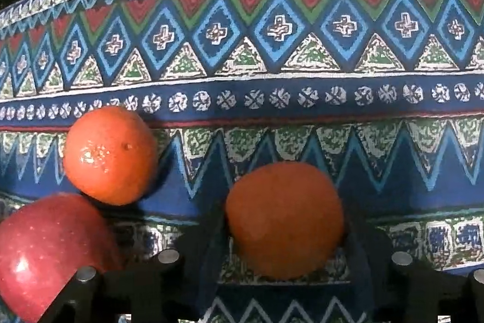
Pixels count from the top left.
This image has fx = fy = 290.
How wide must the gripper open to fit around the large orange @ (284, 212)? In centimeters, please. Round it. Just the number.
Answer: 4
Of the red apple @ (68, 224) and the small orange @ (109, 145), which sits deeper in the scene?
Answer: small orange
